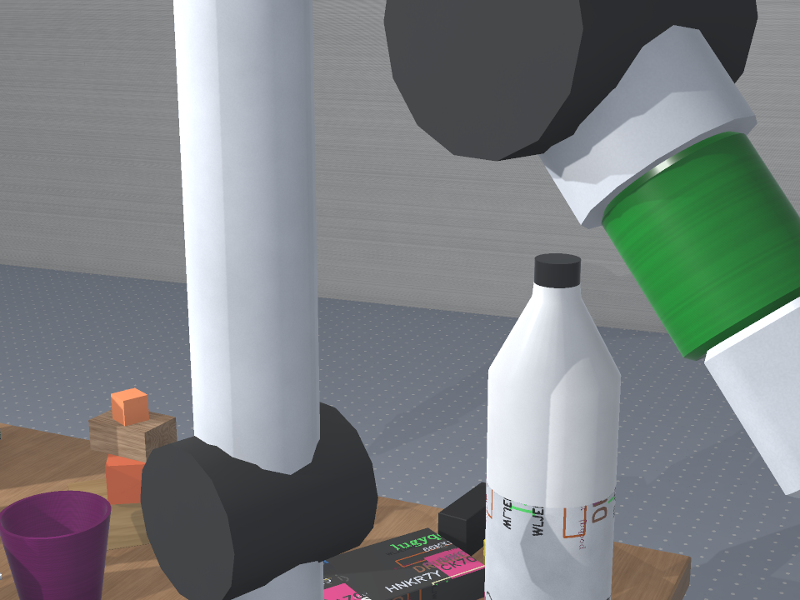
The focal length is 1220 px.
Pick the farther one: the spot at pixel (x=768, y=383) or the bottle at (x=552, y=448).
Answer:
The bottle at (x=552, y=448), it's more distant.
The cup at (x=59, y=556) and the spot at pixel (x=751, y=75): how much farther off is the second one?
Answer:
Around 2745mm, I think.
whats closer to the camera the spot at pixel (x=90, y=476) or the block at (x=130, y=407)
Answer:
The block at (x=130, y=407) is closer.
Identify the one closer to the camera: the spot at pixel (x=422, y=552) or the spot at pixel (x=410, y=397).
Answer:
It's the spot at pixel (x=422, y=552).
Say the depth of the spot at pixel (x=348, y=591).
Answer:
About 947mm from the camera.
